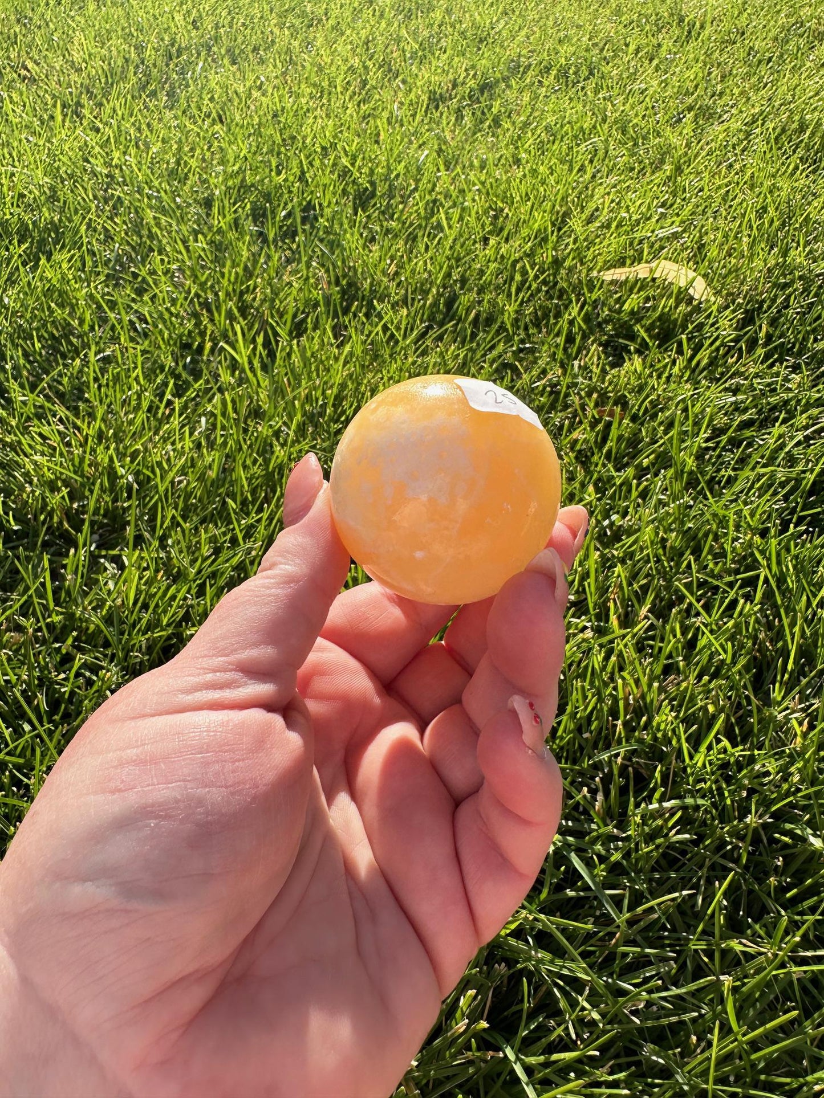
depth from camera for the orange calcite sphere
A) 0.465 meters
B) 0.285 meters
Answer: B)
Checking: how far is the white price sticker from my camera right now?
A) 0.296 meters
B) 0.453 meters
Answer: A)
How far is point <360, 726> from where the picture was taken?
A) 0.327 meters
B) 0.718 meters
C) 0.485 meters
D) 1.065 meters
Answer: A)
